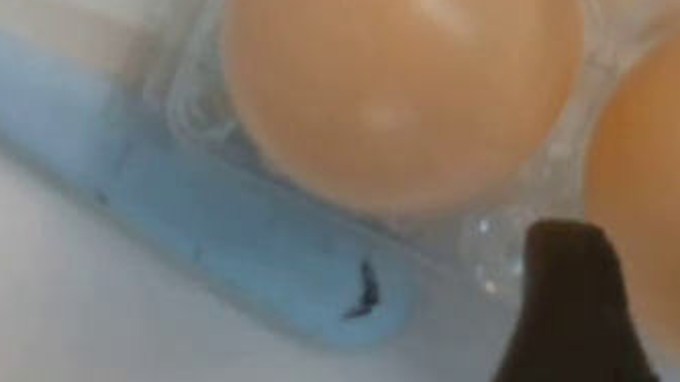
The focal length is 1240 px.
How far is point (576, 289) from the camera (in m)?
0.100
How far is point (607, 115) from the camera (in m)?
0.158
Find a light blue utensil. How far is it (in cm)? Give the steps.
Location: (290, 260)
Opposite edges: (47, 173), (103, 78)
Apparent size = √((103 − 47)² + (173 − 78)²) = 110 px
Physical size ≈ 1.9 cm
Depth = focal length × physical size ÷ apparent size = 1240 × 1.9 ÷ 110 = 21.4 cm
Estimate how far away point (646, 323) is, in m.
0.153
